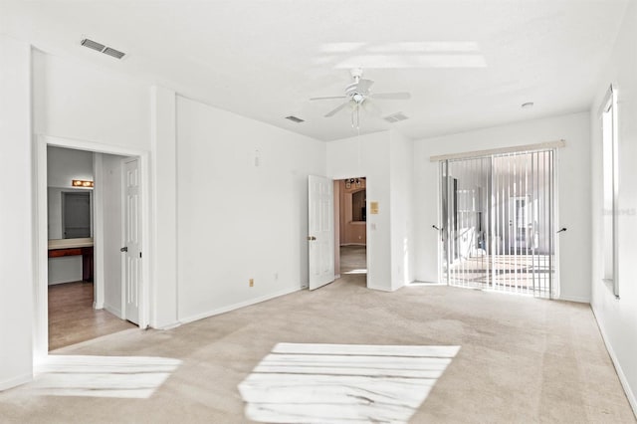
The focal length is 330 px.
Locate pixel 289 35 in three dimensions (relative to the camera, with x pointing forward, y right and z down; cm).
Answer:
(279, -25, -148)

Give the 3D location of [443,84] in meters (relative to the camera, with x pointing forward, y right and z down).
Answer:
(3.84, 1.44, -1.48)

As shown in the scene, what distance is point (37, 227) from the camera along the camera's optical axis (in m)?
3.00

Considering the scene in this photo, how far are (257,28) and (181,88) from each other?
1.69 m

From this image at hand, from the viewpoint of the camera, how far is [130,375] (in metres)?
2.81

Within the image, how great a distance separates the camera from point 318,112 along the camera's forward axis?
4.86 m

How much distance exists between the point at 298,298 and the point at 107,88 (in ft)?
12.4

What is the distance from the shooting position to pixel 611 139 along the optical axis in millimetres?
3434

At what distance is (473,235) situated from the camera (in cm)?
595

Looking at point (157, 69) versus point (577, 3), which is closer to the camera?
point (577, 3)

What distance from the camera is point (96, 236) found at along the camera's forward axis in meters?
4.84

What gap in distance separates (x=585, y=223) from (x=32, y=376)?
684 cm

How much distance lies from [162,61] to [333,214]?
433 centimetres

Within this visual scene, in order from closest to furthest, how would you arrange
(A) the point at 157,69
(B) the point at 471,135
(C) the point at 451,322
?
(A) the point at 157,69
(C) the point at 451,322
(B) the point at 471,135

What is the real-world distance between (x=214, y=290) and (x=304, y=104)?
9.20ft

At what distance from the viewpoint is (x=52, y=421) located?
2.22 metres

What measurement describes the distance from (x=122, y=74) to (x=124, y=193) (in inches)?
57.8

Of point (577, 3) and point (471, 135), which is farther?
point (471, 135)

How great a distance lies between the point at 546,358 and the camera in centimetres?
309

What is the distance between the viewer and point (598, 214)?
4172mm

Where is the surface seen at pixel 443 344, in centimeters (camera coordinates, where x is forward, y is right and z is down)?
(344, 129, 138)

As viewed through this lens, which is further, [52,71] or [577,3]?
[52,71]

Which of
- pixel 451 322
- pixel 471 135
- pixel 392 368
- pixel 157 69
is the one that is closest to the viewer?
pixel 392 368
